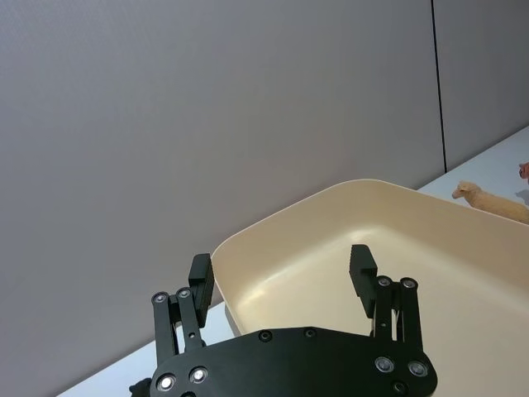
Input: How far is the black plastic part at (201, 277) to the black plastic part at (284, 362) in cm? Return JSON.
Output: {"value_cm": 6.7}
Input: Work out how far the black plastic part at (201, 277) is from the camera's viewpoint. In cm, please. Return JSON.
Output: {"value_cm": 15.2}
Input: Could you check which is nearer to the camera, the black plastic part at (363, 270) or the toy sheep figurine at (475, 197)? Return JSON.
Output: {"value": "black plastic part"}
